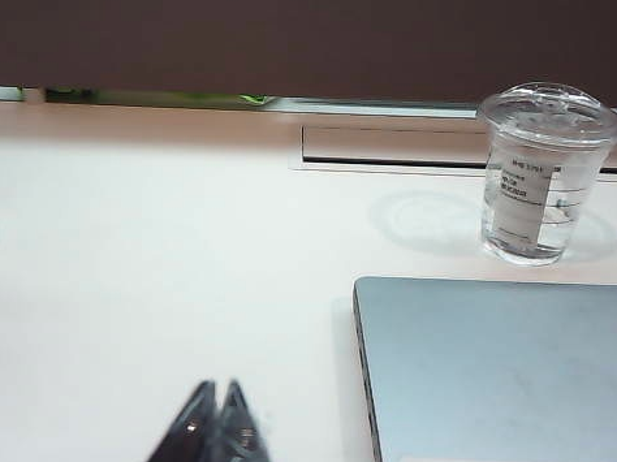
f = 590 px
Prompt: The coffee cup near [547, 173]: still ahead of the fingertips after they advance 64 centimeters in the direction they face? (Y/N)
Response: N.

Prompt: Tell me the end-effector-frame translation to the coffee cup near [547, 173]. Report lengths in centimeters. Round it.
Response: Move 18 centimeters right, 11 centimeters down and 27 centimeters forward.

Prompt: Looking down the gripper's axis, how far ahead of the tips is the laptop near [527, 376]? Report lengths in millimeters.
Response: Approximately 149 millimeters.

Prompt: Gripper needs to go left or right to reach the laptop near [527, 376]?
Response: That's right.

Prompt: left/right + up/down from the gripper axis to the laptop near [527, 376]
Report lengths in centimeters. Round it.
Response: The alignment correction needed for the laptop near [527, 376] in the end effector's frame is 13 centimeters right and 16 centimeters down.

